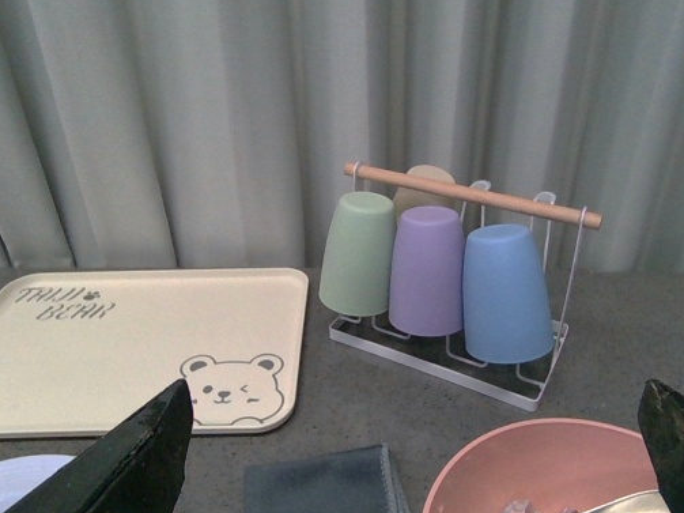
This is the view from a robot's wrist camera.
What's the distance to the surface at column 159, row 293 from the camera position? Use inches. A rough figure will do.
27 in, roughly.
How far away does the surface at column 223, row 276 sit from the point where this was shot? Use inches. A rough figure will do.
Roughly 28 in from the viewpoint.
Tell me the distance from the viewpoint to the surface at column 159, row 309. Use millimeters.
It's roughly 660 mm from the lens.
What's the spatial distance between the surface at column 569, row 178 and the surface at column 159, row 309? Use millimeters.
About 545 mm apart.
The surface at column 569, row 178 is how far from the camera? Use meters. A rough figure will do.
Its depth is about 0.70 m.
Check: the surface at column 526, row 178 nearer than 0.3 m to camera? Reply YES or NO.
NO
